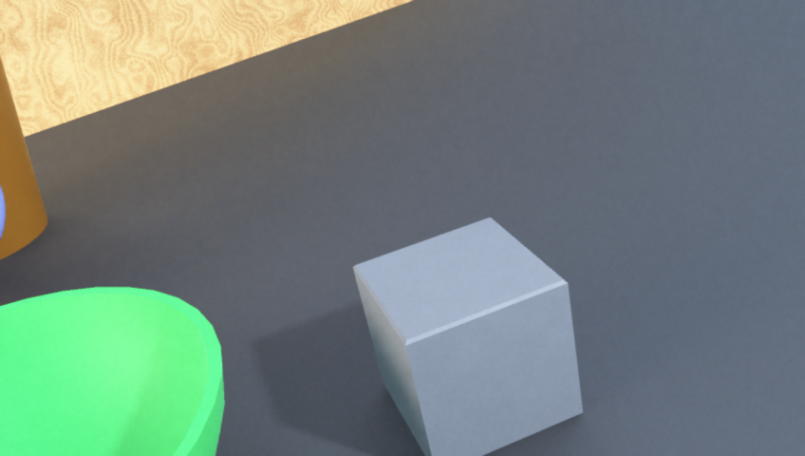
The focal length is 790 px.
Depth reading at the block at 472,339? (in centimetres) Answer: roughly 17.2 cm
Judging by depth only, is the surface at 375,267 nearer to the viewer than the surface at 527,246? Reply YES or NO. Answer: YES
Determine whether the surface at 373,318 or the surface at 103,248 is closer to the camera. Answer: the surface at 373,318
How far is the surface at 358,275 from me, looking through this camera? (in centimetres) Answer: roughly 19.6 cm
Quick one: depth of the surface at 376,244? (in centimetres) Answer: roughly 29.0 cm
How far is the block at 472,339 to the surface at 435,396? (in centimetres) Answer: roughly 1.5 cm
